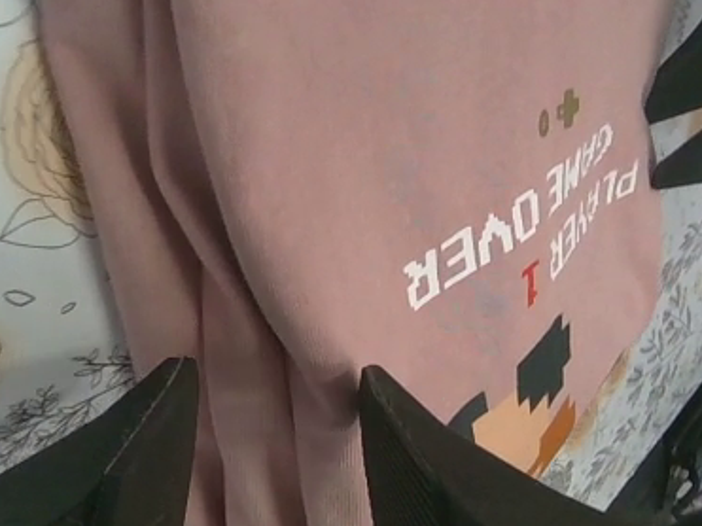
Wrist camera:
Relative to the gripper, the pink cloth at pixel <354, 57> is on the right.
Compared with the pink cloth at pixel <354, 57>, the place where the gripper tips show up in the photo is lower.
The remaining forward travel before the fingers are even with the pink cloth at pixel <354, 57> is 4.5 centimeters.
